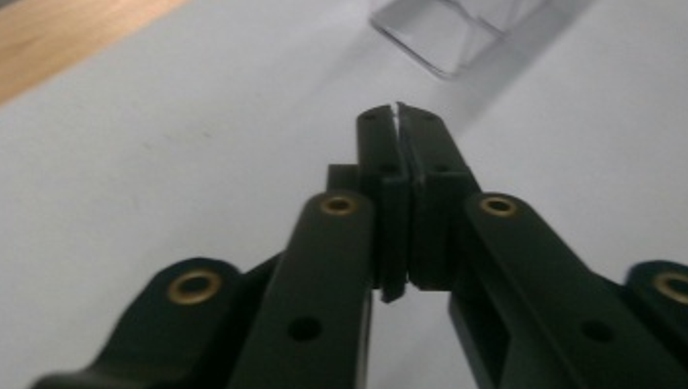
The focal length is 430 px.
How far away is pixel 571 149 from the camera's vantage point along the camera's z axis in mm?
181

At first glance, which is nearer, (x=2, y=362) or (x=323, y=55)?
(x=2, y=362)

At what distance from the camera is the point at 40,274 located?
168 mm

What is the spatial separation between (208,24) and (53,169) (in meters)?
0.102

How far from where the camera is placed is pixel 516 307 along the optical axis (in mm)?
60

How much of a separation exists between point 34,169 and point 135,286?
0.252 ft

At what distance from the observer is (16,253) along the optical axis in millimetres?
173

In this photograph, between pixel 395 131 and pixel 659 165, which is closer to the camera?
pixel 395 131

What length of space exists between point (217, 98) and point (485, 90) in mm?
127

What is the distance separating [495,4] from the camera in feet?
0.717

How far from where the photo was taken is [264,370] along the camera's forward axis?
0.164 feet

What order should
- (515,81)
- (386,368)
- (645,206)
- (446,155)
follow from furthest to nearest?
(515,81) > (645,206) > (386,368) > (446,155)

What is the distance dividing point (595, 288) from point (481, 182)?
12.0 cm

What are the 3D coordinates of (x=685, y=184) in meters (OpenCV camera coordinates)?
(0.144, -0.004, 0.170)

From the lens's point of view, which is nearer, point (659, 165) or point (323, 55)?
point (659, 165)

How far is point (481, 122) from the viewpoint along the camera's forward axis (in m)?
0.189

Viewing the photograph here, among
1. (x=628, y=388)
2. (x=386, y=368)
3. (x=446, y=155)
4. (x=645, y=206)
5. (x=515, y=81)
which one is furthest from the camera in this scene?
(x=515, y=81)

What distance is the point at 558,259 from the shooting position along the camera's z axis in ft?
0.213

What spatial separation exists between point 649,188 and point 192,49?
0.222m

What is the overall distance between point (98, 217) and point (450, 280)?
151 mm

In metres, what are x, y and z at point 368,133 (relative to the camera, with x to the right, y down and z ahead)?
(0.006, -0.015, 0.105)

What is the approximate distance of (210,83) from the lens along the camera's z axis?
0.207 metres

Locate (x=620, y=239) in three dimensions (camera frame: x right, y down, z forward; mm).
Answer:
(110, 18, 162)
